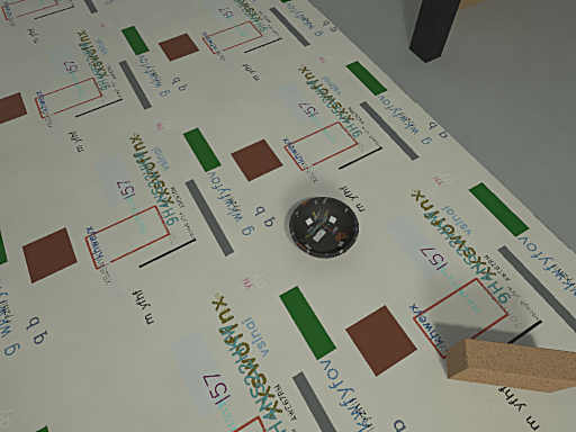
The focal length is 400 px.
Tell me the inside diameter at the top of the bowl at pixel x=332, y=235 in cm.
7.3

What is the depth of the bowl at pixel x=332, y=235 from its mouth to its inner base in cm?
2.5

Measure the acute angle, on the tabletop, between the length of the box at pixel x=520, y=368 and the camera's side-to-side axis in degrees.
8

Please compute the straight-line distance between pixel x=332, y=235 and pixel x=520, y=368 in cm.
23.2

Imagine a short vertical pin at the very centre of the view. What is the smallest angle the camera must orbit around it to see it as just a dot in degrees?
31

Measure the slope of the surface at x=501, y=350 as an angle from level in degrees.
0

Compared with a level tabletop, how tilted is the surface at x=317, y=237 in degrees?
0

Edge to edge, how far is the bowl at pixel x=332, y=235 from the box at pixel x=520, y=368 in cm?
14.4

